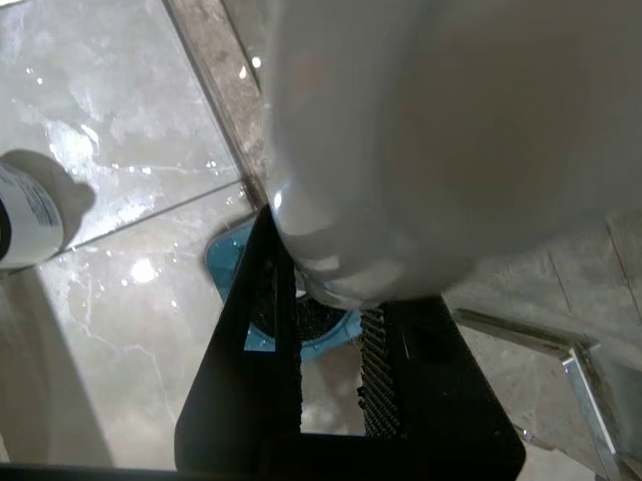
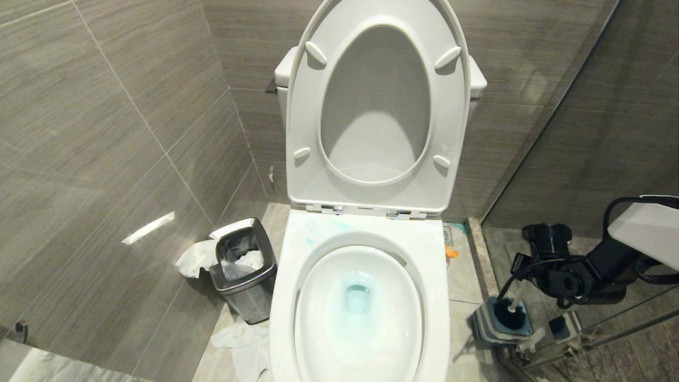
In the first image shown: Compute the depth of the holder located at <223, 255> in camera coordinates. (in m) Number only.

0.310

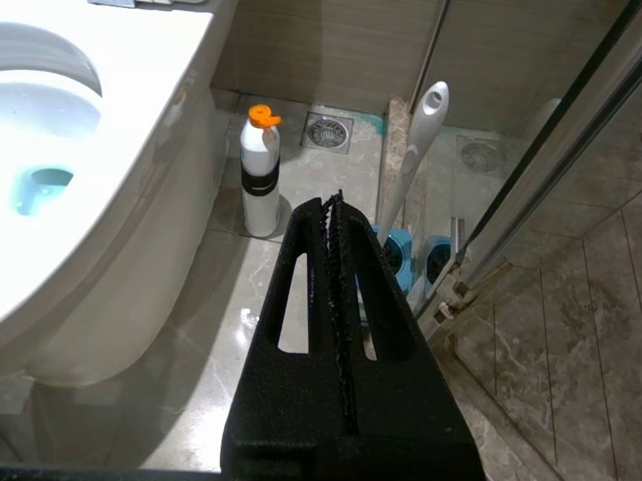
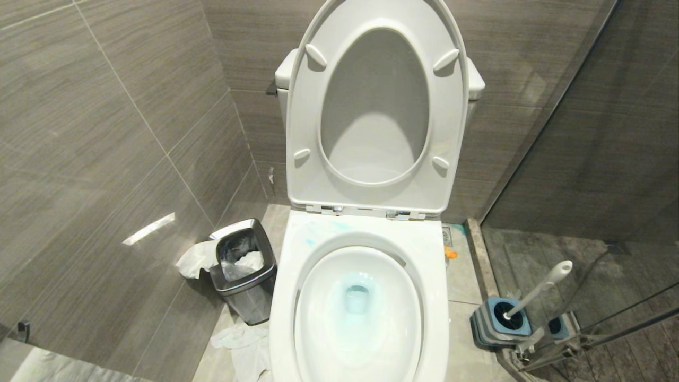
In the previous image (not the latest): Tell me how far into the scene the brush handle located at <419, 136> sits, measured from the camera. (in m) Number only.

0.448

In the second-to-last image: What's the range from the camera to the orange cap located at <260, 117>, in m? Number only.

0.626

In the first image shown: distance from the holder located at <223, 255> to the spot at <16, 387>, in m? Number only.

0.275

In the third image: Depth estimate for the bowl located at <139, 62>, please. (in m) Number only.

0.464

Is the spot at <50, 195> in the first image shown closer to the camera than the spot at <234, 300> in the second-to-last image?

yes

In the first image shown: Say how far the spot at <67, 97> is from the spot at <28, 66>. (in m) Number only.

0.045

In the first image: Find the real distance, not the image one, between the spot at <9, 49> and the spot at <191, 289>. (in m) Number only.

0.284

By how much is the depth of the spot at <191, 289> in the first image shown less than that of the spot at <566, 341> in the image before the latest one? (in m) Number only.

0.324

